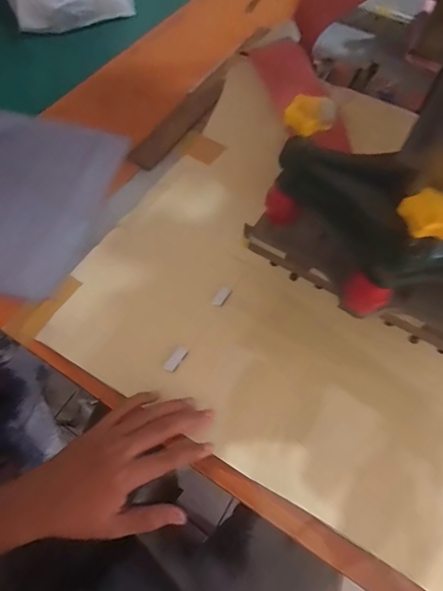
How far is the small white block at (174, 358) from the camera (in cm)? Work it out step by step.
Endpoints: (184, 348), (166, 371)
Physical size ≈ 3.4 cm
Size in pixels = √((184 − 166)² + (371 − 348)²) = 29 px
Focal length ≈ 370 px
Depth = focal length × physical size ÷ size in pixels = 370 × 3.4 ÷ 29 = 43.4 cm
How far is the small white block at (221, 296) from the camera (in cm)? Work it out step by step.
Endpoints: (228, 287), (214, 306)
Physical size ≈ 2.9 cm
Size in pixels = √((228 − 214)² + (306 − 287)²) = 24 px
Depth = focal length × physical size ÷ size in pixels = 370 × 2.9 ÷ 24 = 44.7 cm
